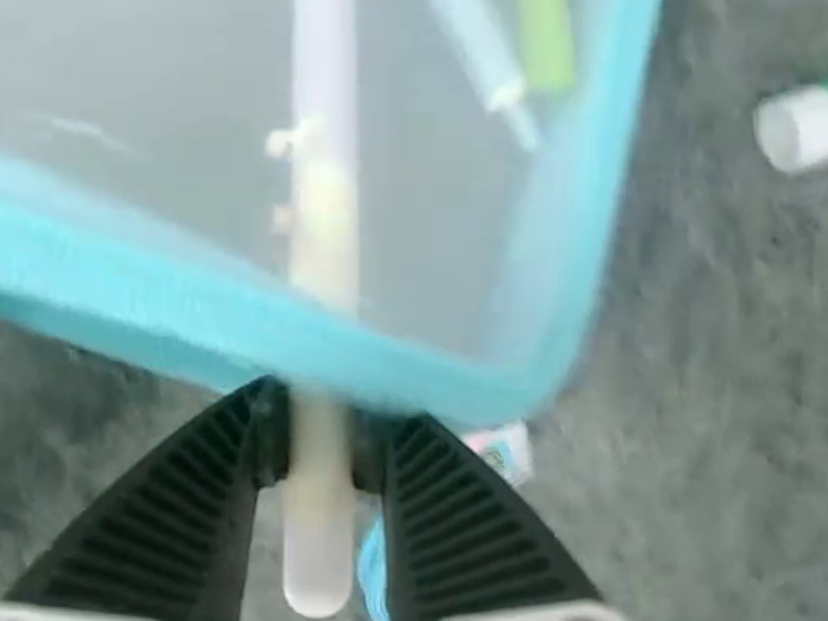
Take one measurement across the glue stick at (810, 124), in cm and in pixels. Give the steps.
Real size ≈ 2.2 cm
Edges: (800, 88), (822, 165)
Size in the image = √((822 − 800)² + (165 − 88)²) = 80 px
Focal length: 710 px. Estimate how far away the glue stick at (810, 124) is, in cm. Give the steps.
Distance = focal length × real size / size in the image = 710 × 2.2 / 80 = 19.5 cm
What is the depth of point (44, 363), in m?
0.212
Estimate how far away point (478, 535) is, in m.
0.085
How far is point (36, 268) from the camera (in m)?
0.101
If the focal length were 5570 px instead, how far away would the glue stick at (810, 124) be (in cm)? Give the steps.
Distance = focal length × real size / size in the image = 5570 × 2.2 / 80 = 153.2 cm
